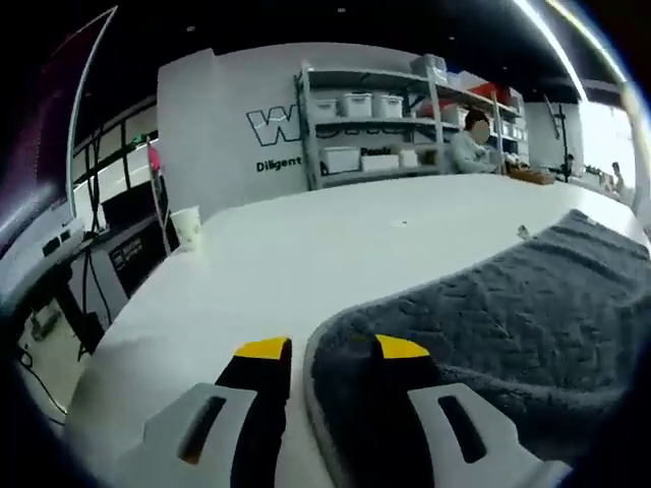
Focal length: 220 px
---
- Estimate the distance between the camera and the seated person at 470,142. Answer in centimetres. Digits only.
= 129
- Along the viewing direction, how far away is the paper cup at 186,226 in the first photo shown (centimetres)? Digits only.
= 38
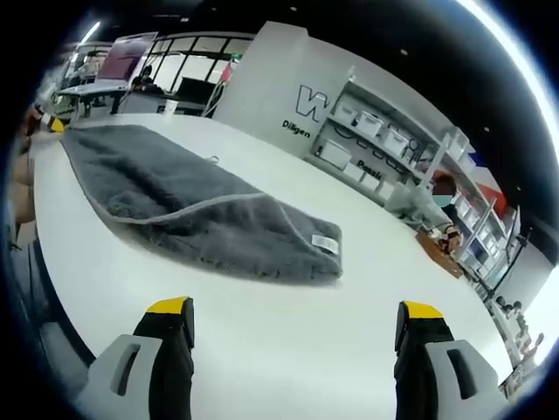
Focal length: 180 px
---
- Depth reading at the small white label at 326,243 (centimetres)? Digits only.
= 32
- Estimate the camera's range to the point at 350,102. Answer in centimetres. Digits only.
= 223
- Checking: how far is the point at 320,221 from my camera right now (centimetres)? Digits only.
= 38
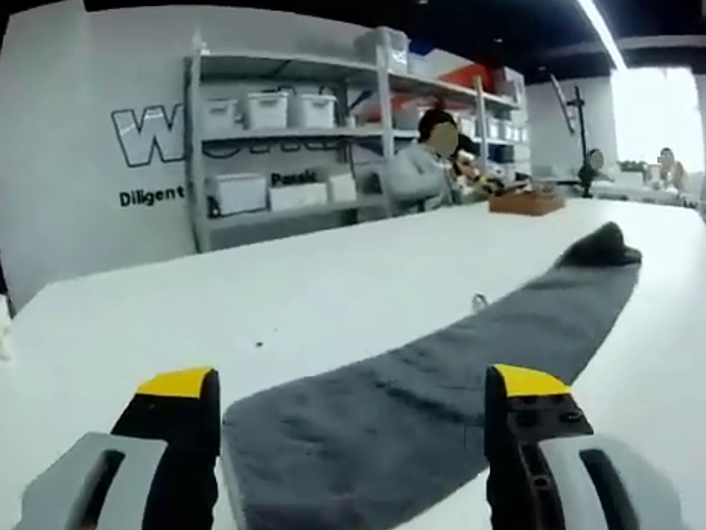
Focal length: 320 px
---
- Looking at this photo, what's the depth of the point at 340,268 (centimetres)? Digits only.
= 66
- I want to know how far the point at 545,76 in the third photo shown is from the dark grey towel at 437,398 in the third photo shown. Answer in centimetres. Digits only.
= 655
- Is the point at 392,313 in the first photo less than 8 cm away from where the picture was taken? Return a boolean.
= false
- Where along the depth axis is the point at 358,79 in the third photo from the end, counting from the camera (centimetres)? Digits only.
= 191
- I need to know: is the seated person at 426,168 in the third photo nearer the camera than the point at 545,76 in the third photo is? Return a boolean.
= true
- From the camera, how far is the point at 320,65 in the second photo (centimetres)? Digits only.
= 208
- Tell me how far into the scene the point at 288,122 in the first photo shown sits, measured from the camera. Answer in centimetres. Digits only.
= 221
